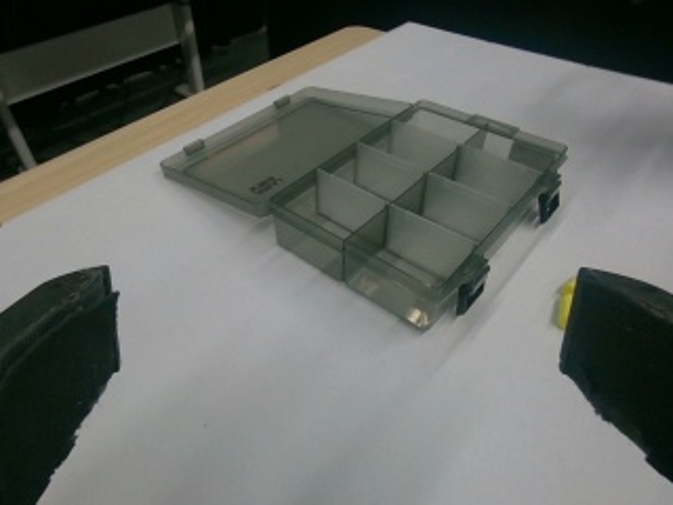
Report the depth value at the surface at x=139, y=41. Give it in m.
1.689 m
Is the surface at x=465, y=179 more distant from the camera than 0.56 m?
No
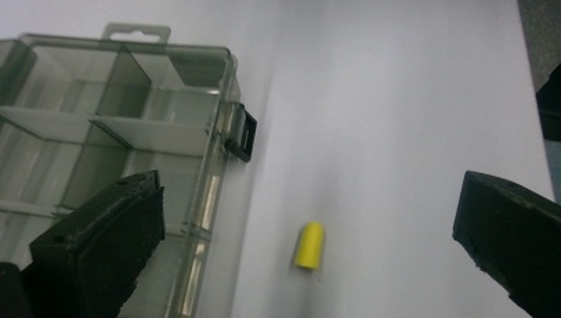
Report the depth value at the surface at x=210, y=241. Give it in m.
0.171 m
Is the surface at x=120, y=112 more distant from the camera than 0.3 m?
No
